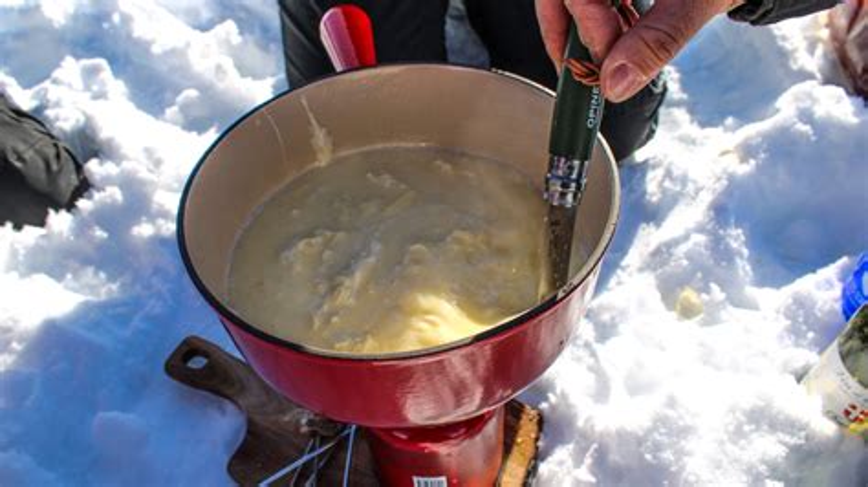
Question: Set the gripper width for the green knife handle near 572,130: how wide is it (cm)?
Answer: 2.0 cm

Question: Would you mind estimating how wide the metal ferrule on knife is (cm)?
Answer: 2.2 cm

